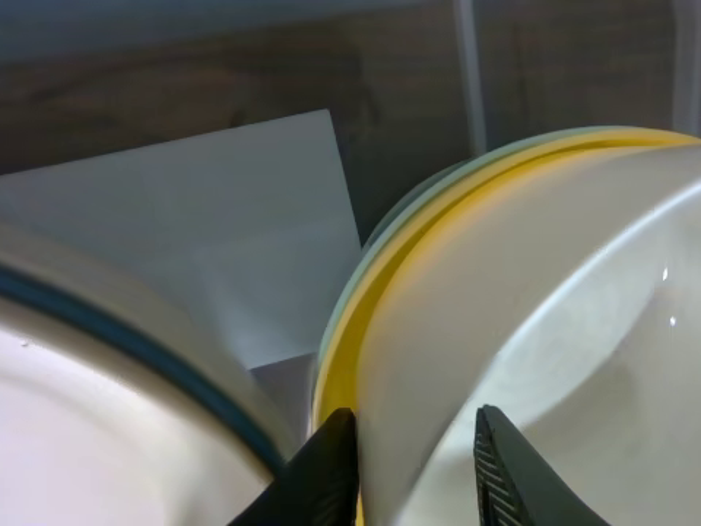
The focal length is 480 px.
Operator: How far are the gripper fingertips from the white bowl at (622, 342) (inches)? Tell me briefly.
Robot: Looks like 3.5 inches.
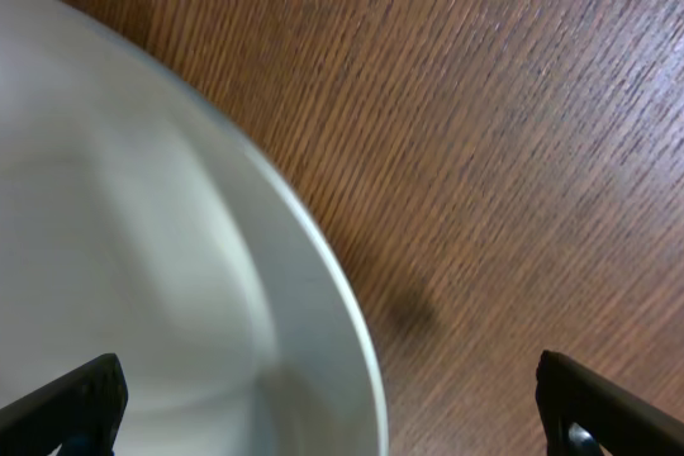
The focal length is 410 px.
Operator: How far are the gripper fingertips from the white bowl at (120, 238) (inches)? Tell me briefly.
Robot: Looks like 3.3 inches.
